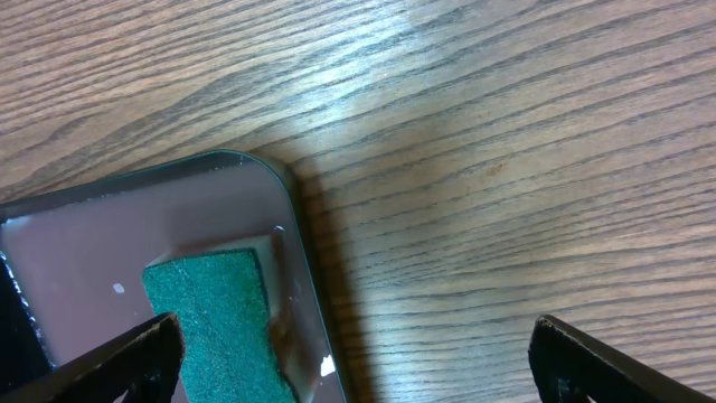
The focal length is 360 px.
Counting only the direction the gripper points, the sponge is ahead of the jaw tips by 5.7cm.
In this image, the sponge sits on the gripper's left.
